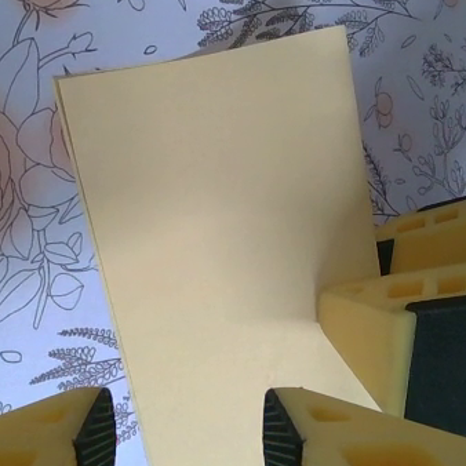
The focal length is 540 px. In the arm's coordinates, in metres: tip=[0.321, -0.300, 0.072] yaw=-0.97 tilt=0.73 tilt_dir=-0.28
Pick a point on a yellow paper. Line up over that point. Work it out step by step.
Yellow paper: at (221, 161)
Where the gripper would land: (68, 345)
Error right in the picture ≈ 0.046 m
Error up in the picture ≈ 0.049 m
Picture right, in the arm's axes = (cos(yaw), sin(yaw)) = (cos(-0.97), sin(-0.97)) = (0.565, -0.825)
Picture up, in the arm's axes = (-sin(yaw), cos(yaw)) = (0.825, 0.565)
Move = error right · picture right + error up · picture up = 0.046 · (0.565, -0.825) + 0.049 · (0.825, 0.565) = (0.066, -0.010) m
Goal = tip + move = (0.321, -0.300) + (0.066, -0.010) = (0.387, -0.310) m
Length of the move = √(0.066² + (-0.010)²) = 0.067 m
Already lined up (within 0.02 m)? 0.067 ≥ 0.02, so no
